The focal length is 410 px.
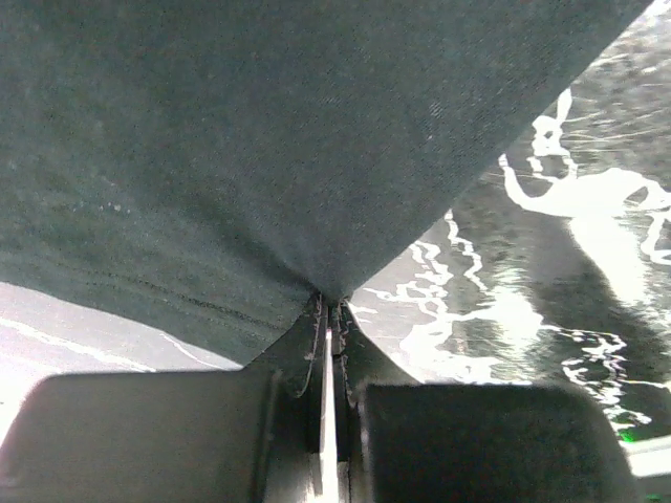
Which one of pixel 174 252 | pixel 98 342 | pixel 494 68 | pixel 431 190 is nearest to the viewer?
pixel 494 68

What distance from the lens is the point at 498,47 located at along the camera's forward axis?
8.2 centimetres

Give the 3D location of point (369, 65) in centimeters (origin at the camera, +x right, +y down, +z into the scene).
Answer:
(0.7, -4.0, 8.6)

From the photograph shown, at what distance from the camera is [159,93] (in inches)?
3.72

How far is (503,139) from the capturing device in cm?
9.6

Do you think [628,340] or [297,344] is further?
[628,340]

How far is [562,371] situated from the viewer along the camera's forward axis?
0.17m

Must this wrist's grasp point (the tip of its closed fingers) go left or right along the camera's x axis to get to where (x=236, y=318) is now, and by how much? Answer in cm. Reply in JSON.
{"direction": "left", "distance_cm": 3.7}

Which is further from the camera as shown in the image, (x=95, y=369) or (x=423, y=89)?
(x=95, y=369)

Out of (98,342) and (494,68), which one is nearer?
(494,68)

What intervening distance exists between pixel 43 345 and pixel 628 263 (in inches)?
9.51

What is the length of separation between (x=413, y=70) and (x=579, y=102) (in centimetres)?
3.8

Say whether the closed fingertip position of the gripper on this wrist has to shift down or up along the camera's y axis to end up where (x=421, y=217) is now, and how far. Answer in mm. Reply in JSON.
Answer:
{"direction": "up", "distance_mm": 30}

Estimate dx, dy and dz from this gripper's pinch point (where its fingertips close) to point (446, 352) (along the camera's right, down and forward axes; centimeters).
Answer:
(4.7, 2.1, 1.9)

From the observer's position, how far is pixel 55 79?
3.68 inches

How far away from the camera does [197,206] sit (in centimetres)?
11.7

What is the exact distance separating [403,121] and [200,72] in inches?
1.84

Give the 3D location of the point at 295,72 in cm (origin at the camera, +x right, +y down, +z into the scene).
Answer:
(-0.9, -4.0, 8.9)

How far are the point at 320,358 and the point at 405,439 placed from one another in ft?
0.20

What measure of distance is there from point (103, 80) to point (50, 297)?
0.357 feet

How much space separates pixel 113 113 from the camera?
0.10 metres

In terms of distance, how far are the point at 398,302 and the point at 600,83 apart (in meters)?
0.09

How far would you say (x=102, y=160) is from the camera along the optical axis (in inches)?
4.26

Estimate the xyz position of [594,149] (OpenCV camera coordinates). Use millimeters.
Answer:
(62, -26, 98)

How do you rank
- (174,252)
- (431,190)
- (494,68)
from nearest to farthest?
(494,68) → (431,190) → (174,252)

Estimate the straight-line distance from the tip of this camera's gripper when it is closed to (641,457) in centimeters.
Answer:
21.3

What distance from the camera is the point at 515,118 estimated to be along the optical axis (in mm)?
92
